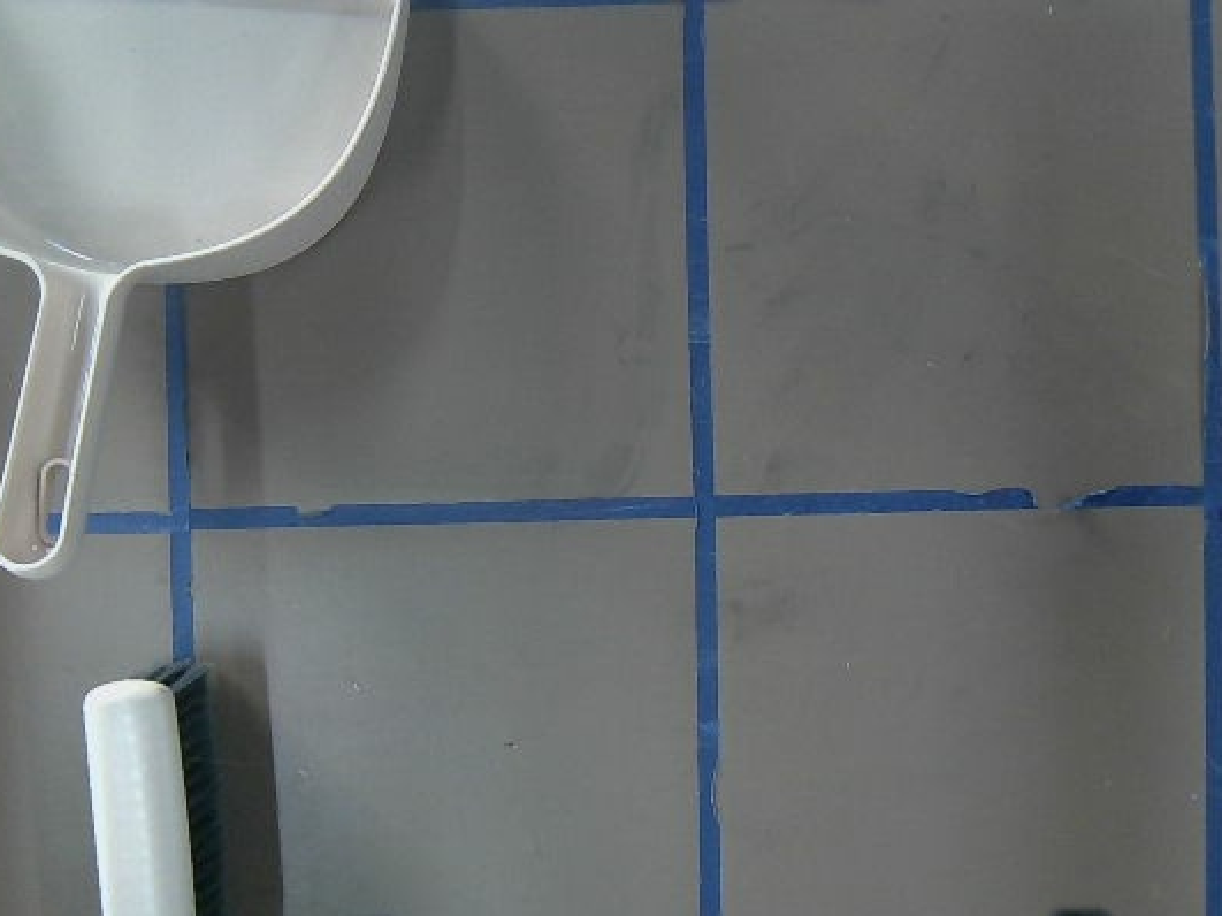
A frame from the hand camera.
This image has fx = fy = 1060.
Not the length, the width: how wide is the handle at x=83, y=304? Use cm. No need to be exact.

3 centimetres

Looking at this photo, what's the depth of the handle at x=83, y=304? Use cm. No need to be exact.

43 centimetres

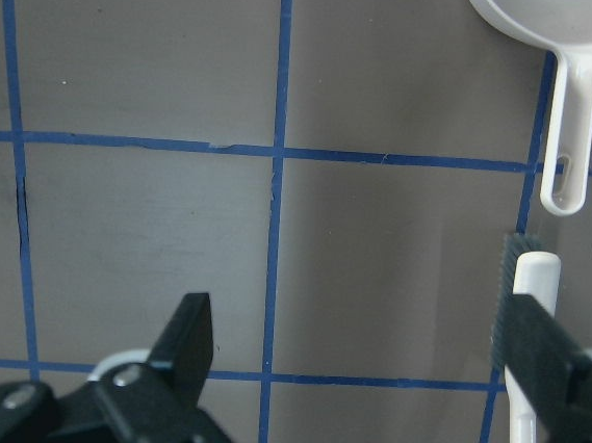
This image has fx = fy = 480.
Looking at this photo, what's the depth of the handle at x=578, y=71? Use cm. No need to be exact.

37 centimetres

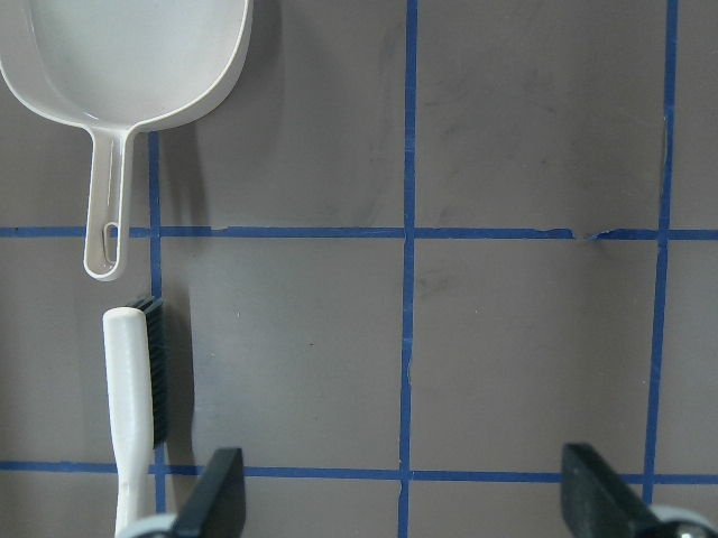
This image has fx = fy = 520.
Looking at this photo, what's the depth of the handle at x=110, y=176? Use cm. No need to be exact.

43 centimetres

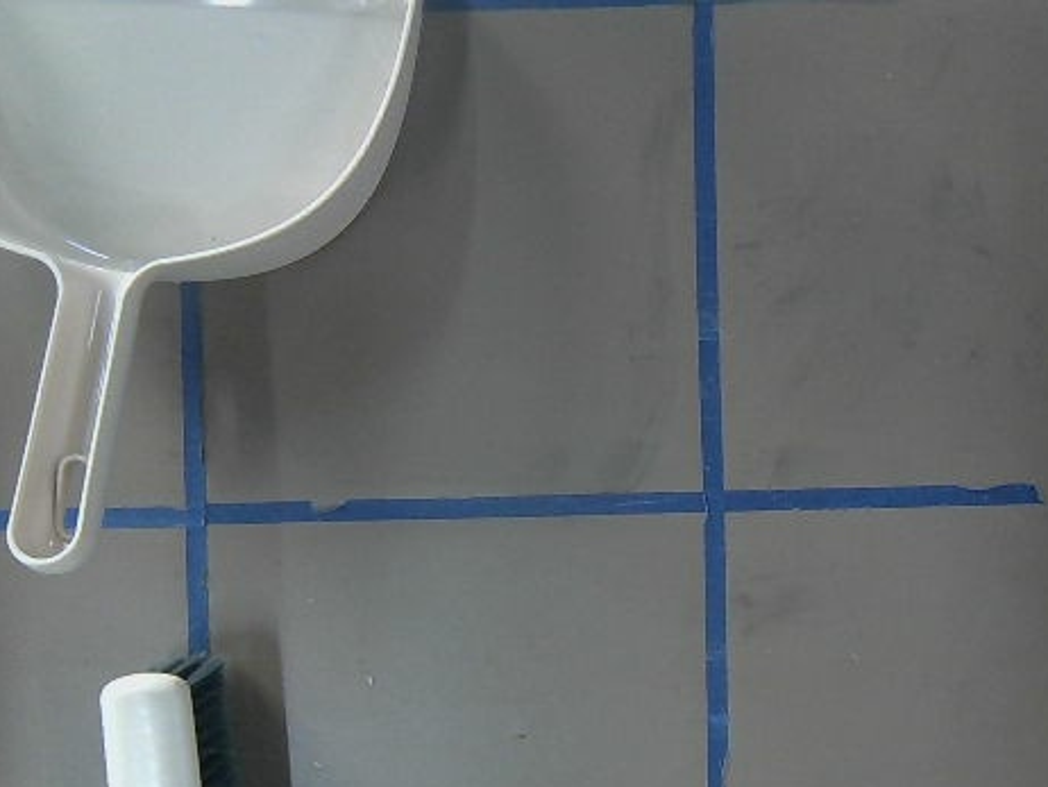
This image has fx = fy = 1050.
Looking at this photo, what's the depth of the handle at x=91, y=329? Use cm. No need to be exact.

43 centimetres

